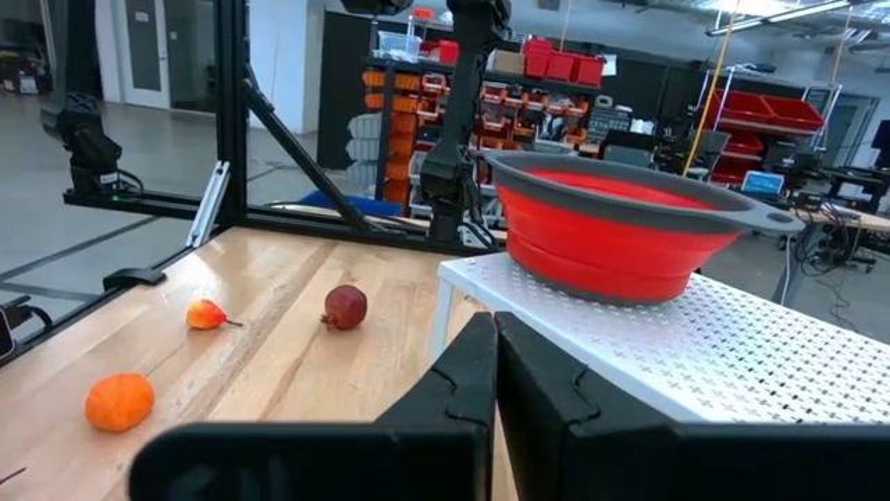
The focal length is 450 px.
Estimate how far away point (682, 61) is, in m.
4.54
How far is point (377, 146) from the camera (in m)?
2.72
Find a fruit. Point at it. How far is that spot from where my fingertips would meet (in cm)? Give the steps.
Where the fingertips would meet: at (490, 329), depth ≈ 10.9 cm
Fruit: at (344, 301), depth ≈ 48.7 cm
Forward = object depth - fingertip depth = 48.7 - 10.9 = 37.8 cm
Right of the fingertips ≈ -12.2 cm
Down from the fingertips ≈ 3.4 cm
Distance = sqrt(forward^2 + right^2 + down^2) = sqrt(37.8^2 + (-12.2)^2 + 3.4^2) = 39.9 cm
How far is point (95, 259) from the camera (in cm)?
237.6
